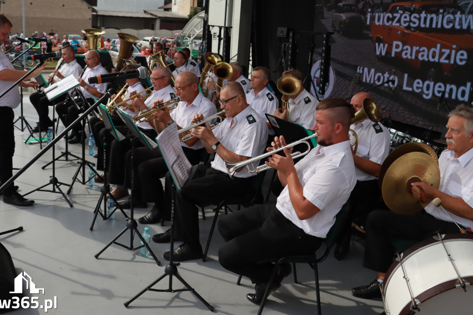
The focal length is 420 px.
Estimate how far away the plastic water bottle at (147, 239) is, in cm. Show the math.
Opposite edges: (145, 226), (146, 257)
True size across the view ≈ 30.9 cm
Size in the image = √((146 − 145)² + (257 − 226)²) = 31 px
Distance = focal length × true size ÷ size in the image = 420 × 30.9 ÷ 31 = 418.6 cm
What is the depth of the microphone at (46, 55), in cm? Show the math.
Opposite edges: (31, 59), (61, 52)
True size across the view ≈ 33.7 cm
Size in the image = √((61 − 31)² + (59 − 52)²) = 31 px
Distance = focal length × true size ÷ size in the image = 420 × 33.7 ÷ 31 = 456.6 cm
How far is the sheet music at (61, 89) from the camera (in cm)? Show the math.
Opposite edges: (46, 96), (76, 79)
True size across the view ≈ 37.5 cm
Size in the image = √((76 − 46)² + (96 − 79)²) = 34 px
Distance = focal length × true size ÷ size in the image = 420 × 37.5 ÷ 34 = 463.2 cm
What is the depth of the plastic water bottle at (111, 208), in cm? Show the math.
Opposite edges: (110, 196), (110, 220)
True size across the view ≈ 27.3 cm
Size in the image = 220 − 196 = 24 px
Distance = focal length × true size ÷ size in the image = 420 × 27.3 ÷ 24 = 477.8 cm
